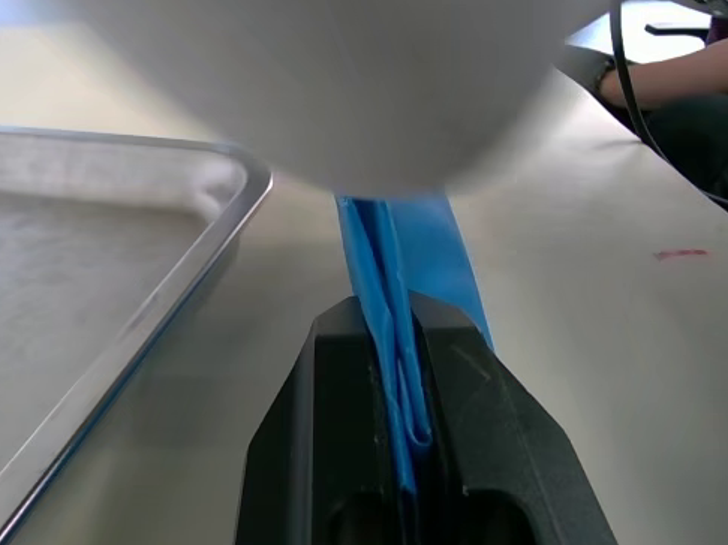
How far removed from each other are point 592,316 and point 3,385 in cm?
18.3

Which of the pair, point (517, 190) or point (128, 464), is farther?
point (517, 190)

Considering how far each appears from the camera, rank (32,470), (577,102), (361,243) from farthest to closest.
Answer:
(577,102)
(32,470)
(361,243)

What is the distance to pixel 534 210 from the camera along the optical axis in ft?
0.848

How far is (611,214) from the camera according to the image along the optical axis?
0.834 feet

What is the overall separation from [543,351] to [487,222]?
83 millimetres

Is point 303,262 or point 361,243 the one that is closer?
point 361,243

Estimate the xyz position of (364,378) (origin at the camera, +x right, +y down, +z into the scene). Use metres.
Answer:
(0.000, 0.012, 0.068)

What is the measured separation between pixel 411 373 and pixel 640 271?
175 millimetres

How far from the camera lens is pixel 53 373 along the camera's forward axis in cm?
17.4

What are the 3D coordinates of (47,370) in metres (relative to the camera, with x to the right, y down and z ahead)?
(-0.097, 0.030, 0.176)

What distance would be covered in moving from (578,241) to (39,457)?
0.647 ft

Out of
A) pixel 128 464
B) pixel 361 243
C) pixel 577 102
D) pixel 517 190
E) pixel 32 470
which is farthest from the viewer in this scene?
pixel 577 102

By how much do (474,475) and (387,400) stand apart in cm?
1.3

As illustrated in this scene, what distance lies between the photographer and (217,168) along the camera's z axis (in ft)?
0.847

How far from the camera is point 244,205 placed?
22.4cm

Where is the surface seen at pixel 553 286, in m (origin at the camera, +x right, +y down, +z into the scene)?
(0.065, 0.005, 0.209)

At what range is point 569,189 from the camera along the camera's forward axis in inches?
10.83

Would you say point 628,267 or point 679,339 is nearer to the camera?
point 679,339

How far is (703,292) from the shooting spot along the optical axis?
20.6cm

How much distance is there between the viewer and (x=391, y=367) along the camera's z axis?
0.071 m

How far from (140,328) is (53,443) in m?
0.042

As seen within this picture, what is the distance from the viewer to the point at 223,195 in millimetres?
251
